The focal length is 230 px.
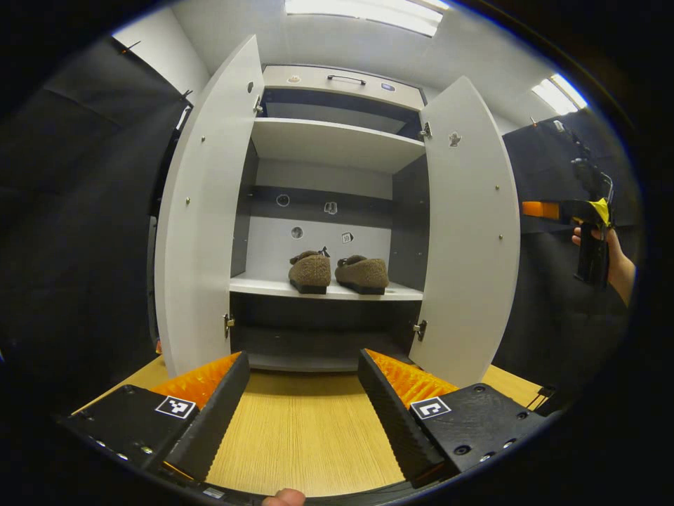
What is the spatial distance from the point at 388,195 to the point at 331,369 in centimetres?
66.2

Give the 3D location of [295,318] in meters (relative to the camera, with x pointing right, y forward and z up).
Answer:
(-0.135, 0.706, -0.248)

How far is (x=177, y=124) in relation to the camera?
0.938m

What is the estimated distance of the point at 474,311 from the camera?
359 mm

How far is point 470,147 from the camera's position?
0.369 meters

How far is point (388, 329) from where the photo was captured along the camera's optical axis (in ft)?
2.299

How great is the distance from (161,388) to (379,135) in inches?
25.55

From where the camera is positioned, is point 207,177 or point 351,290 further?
point 351,290

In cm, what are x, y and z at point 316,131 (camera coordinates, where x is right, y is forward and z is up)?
(-4.3, 50.9, 36.1)

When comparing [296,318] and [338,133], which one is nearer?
[338,133]

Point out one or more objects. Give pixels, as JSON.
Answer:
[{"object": "light wooden table", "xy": [300, 436]}]

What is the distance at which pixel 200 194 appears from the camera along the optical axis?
0.265 meters

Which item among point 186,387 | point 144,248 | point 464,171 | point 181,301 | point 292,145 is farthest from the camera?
point 144,248

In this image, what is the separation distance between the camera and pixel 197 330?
0.891ft

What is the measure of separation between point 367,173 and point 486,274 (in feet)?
1.858

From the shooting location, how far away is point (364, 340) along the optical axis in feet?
2.144

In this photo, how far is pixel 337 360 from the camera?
1.709 ft

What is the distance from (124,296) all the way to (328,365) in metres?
0.967
